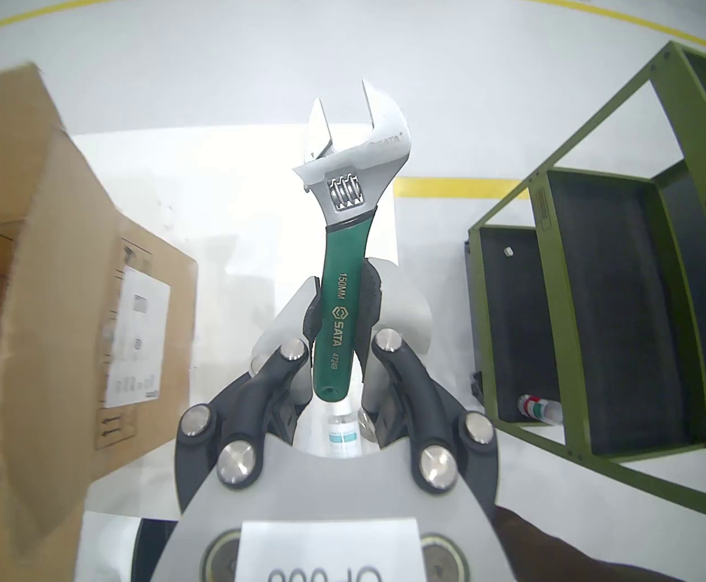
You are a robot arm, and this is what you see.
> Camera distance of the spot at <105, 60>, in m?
1.180 m
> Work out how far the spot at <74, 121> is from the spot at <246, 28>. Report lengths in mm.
990 mm
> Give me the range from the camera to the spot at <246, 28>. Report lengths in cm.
128.0 cm
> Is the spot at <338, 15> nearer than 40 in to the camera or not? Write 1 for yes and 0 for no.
0
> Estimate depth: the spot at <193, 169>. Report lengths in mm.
415 mm
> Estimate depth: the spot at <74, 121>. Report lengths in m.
1.093 m
